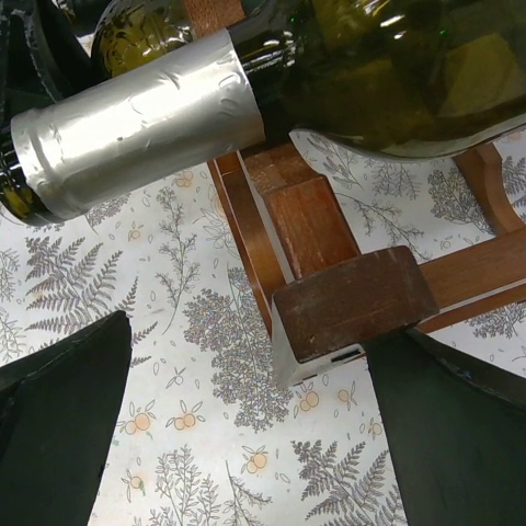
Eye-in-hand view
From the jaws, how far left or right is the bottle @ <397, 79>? 3.8 centimeters to the right.
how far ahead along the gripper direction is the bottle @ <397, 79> 2.0 centimeters.
